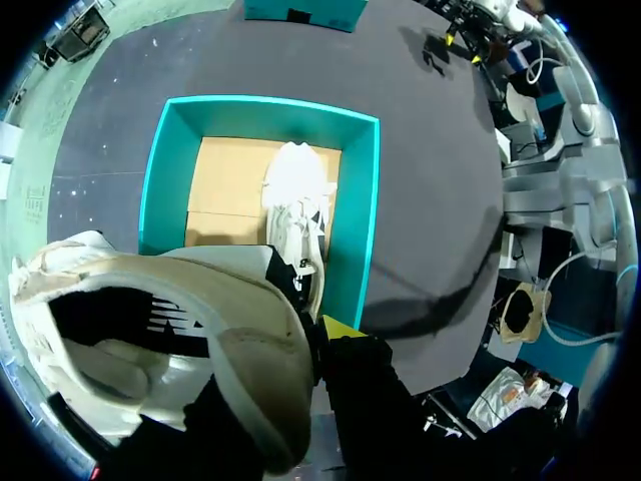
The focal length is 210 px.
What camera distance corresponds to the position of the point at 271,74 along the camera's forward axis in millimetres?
347

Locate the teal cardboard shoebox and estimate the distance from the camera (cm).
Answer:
(363,221), 27.3 cm

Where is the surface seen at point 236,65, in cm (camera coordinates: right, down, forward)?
(-16.7, -38.4, 32.9)

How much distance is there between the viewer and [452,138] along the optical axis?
44.5 cm

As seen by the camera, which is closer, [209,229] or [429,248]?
[209,229]

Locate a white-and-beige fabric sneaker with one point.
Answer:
[200,340]

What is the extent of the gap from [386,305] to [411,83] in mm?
575

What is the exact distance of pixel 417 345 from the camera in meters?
0.461

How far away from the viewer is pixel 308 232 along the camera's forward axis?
0.290m

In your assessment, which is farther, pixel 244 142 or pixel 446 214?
pixel 446 214

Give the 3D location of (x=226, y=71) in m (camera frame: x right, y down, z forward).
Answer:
(-0.187, -0.366, 0.326)

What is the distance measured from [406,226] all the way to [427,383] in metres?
0.521

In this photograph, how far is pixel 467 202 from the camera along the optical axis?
46.5cm

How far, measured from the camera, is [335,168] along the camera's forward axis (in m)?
0.378

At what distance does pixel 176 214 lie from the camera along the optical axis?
29.7 cm

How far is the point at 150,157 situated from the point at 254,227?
212 millimetres

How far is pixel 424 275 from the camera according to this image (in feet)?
1.463

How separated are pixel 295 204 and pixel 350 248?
0.326ft

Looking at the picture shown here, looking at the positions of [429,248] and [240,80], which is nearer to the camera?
[240,80]
